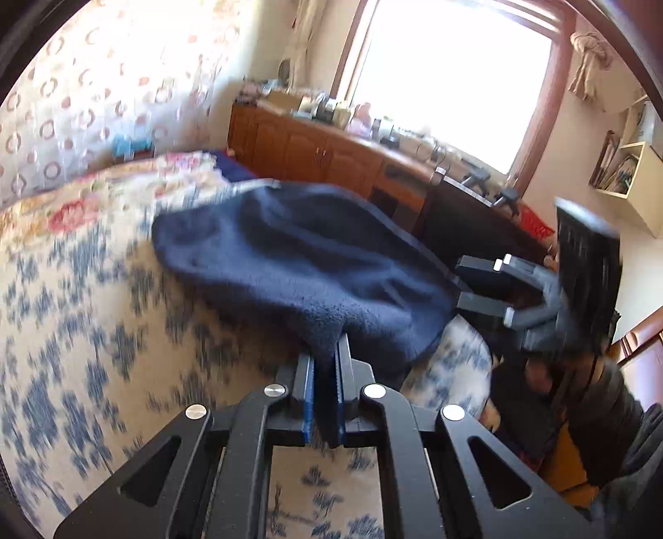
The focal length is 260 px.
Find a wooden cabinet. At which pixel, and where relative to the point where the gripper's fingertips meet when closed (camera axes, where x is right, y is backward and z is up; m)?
[314,149], offset (-0.059, -1.275, 0.819)

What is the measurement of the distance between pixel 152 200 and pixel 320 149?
0.982m

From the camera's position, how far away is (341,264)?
270 mm

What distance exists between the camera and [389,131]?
1367 mm

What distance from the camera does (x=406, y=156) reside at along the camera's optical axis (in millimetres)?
1338

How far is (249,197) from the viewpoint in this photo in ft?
0.975

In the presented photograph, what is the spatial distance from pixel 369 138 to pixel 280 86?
0.925 m

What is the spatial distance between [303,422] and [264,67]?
2466 millimetres

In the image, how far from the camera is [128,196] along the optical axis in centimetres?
77.0

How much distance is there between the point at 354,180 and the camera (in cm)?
133.3

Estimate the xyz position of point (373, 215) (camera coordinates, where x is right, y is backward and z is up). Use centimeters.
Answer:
(6.4, -32.3, 8.4)

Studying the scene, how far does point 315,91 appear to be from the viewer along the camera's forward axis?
1.558 meters

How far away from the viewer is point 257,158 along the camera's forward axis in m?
1.748

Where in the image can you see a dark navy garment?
(298, 265)

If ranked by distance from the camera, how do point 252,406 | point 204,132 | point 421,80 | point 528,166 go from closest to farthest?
1. point 252,406
2. point 528,166
3. point 421,80
4. point 204,132

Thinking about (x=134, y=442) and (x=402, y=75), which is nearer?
(x=134, y=442)

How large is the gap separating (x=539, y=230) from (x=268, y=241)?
1306 millimetres

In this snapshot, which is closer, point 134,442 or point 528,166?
point 134,442

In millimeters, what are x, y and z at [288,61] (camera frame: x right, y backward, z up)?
(-308, -1568, 1851)
